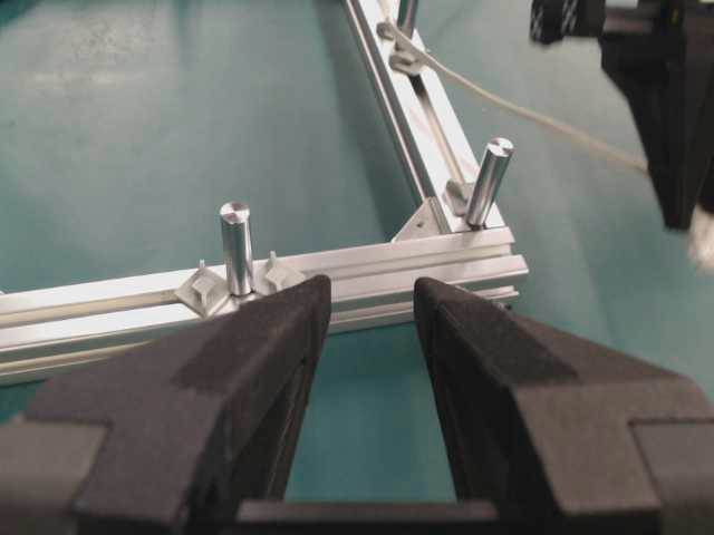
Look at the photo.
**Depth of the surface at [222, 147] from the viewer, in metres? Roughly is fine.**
Roughly 0.42 m from the viewpoint.

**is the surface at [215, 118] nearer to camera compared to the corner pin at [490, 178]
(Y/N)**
N

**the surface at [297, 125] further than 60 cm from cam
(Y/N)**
N

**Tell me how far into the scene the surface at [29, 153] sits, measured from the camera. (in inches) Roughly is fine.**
16 in from the camera.

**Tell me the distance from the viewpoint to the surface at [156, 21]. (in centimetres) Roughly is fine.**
Its depth is about 48 cm.

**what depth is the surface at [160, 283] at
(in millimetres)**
Approximately 323 mm.

